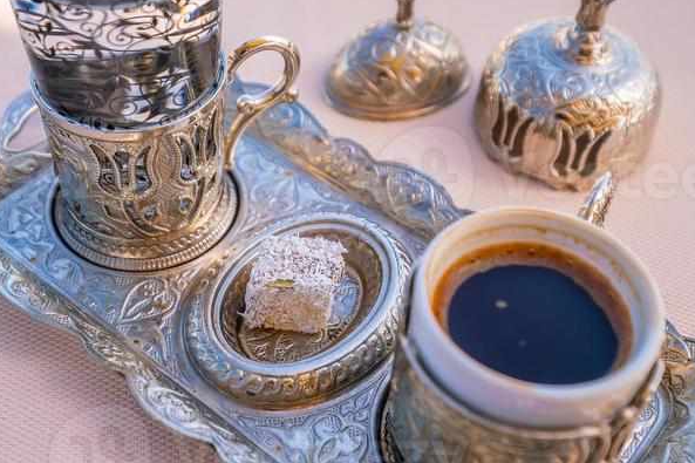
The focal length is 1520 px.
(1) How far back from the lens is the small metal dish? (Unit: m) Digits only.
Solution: 0.435
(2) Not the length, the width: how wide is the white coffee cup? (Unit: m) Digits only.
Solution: 0.061
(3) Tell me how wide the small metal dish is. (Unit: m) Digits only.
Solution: 0.067
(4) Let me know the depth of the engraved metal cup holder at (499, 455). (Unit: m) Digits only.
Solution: 0.358
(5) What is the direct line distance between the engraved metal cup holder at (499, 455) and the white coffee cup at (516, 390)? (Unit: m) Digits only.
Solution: 0.020
